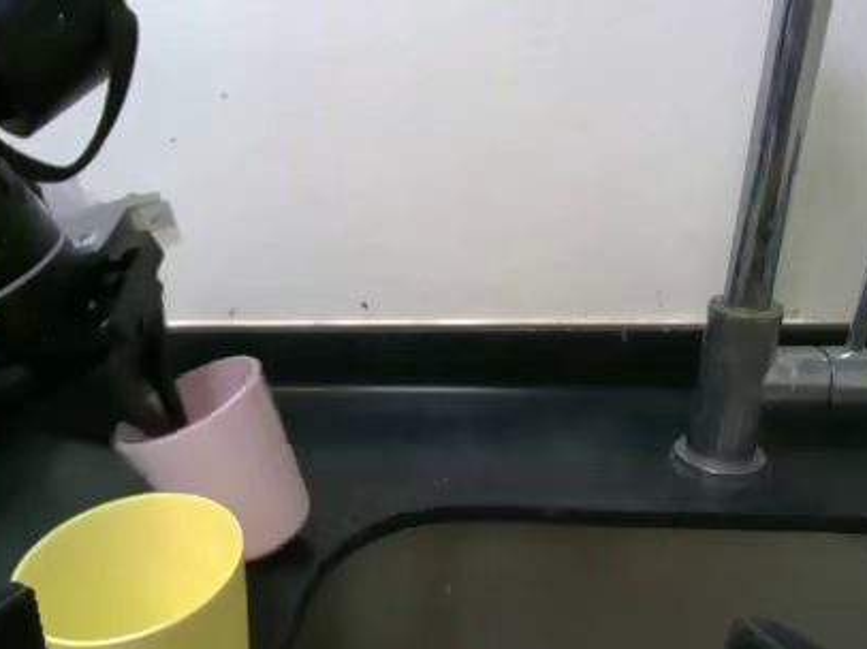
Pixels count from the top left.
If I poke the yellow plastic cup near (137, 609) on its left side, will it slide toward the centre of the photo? Yes
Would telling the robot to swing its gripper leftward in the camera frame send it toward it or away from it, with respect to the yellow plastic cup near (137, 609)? Toward it
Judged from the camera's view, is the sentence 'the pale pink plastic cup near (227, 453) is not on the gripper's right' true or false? True
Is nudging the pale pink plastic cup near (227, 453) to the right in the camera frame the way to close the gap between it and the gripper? Yes
